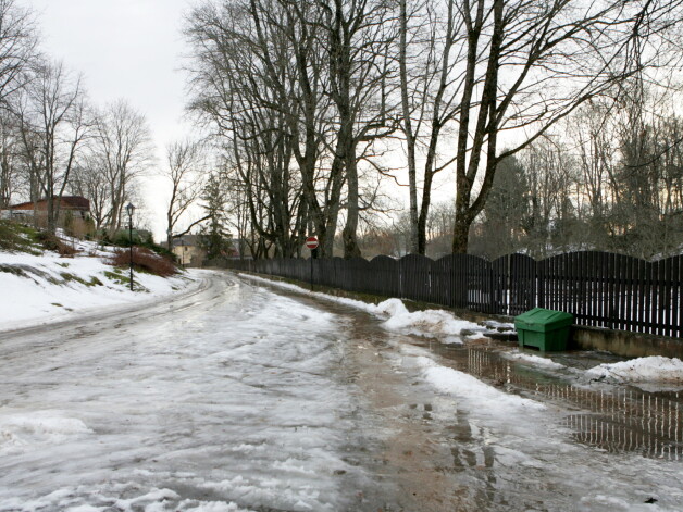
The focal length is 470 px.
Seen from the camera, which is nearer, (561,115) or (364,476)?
(364,476)

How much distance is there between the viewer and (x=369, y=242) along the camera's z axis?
113 feet

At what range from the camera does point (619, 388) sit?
6247 millimetres

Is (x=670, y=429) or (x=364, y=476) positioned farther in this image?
(x=670, y=429)

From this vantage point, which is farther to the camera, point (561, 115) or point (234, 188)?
point (234, 188)

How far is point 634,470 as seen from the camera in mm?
3640

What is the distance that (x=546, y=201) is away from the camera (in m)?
44.1

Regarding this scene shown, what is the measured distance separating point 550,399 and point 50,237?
26.1m

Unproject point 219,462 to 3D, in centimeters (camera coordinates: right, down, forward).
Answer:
(-93, 157, 359)

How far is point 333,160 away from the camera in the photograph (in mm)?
28889

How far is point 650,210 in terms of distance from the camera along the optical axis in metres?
23.7

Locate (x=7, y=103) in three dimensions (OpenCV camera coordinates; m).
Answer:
(-18.36, -8.36, 25.95)

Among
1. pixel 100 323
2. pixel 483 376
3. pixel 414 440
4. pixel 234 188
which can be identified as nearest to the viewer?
pixel 414 440

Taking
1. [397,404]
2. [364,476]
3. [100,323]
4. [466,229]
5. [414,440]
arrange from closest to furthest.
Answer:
[364,476]
[414,440]
[397,404]
[100,323]
[466,229]

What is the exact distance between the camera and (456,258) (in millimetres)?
13743

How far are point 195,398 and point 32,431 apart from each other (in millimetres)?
1604

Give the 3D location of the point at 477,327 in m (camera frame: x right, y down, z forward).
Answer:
(3.25, 1.71, 11.30)

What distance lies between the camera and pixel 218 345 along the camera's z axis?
8721 mm

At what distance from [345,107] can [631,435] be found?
19.7 metres

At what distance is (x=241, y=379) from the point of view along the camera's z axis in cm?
629

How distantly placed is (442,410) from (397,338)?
17.4 feet

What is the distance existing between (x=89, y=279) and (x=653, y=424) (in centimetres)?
1915

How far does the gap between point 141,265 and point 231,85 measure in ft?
40.3
